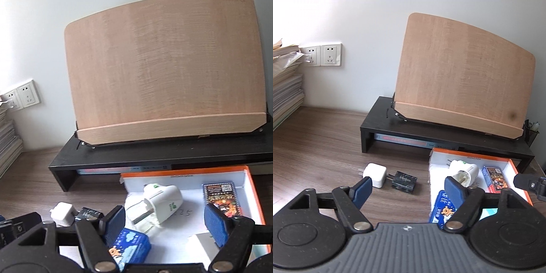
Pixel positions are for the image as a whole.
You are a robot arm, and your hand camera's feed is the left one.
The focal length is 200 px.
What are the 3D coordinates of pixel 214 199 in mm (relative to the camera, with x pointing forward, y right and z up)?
(292, 123, -99)

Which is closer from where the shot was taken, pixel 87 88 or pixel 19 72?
pixel 87 88

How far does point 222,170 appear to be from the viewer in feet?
1.029

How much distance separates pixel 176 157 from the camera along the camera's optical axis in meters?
0.327

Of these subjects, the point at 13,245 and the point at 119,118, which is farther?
the point at 119,118

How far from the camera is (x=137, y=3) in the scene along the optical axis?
1.067 feet

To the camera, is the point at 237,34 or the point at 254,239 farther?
the point at 237,34

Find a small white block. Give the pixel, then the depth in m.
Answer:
(203, 241), 0.181 m

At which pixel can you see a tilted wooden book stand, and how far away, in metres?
(165, 69), 0.349 metres

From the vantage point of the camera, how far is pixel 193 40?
0.320 m

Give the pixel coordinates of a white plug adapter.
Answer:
[162, 201]

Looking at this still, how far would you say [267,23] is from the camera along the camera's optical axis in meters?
0.338

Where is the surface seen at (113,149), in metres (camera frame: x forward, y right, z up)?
(0.398, -0.046, -0.025)

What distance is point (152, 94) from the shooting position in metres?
0.369

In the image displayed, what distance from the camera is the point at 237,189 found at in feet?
1.017

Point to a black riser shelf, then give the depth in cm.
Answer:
(171, 155), 33.7 cm

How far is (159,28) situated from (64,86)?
0.336 meters

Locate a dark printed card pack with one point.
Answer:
(223,199)

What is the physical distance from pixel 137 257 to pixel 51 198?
28.6cm

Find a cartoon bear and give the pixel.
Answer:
(115, 251)

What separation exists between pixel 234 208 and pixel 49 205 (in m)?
0.385

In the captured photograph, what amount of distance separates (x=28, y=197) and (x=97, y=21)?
445 millimetres

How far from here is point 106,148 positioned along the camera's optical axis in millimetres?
409
